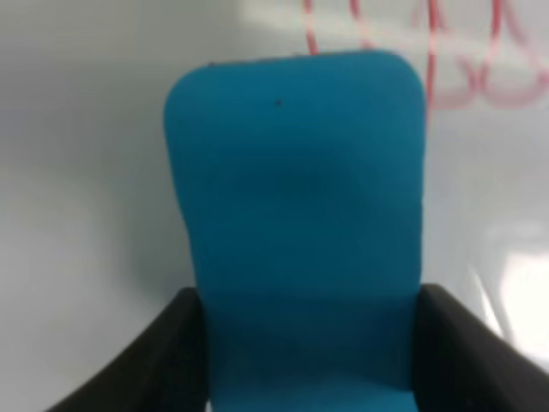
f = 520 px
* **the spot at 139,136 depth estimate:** 173 mm
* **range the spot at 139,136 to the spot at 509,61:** 125 mm
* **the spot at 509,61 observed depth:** 174 mm
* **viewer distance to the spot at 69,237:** 182 mm
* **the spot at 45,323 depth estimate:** 189 mm
